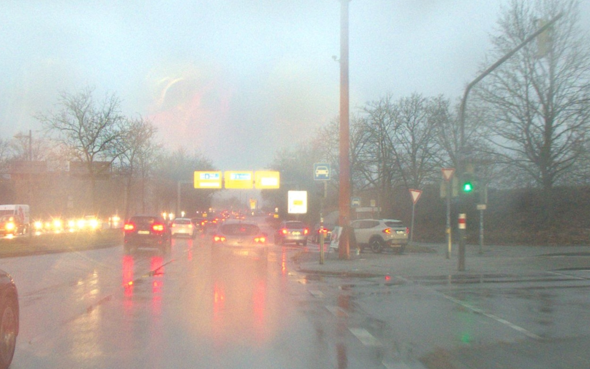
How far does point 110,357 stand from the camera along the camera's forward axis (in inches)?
325

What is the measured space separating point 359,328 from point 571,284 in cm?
469

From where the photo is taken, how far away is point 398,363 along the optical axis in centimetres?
840

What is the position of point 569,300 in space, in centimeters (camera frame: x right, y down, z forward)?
(237, 96, 668)

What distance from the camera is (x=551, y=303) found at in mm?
6694

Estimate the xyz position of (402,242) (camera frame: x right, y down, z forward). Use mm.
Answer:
(5148, 2660, 36673)

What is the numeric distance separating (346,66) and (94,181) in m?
33.2

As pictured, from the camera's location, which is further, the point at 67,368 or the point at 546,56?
the point at 546,56

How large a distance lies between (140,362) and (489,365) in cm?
370

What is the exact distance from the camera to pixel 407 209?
1591 inches

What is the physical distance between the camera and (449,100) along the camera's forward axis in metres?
31.3

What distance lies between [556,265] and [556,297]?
261 mm

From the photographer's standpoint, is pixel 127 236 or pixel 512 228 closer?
pixel 127 236

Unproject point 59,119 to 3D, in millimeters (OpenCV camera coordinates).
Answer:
(-18184, -4775, 57880)

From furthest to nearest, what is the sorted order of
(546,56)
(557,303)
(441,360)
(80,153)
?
(80,153) → (546,56) → (441,360) → (557,303)

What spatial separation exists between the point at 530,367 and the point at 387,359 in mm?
1483

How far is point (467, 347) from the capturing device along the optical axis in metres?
9.08

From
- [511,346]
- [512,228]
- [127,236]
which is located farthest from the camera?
[512,228]

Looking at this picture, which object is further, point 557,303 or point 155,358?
point 155,358

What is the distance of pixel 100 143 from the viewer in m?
57.8

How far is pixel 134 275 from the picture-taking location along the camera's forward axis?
104 ft

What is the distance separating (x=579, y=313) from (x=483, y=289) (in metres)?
32.1

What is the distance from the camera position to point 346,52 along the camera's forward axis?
31.1m
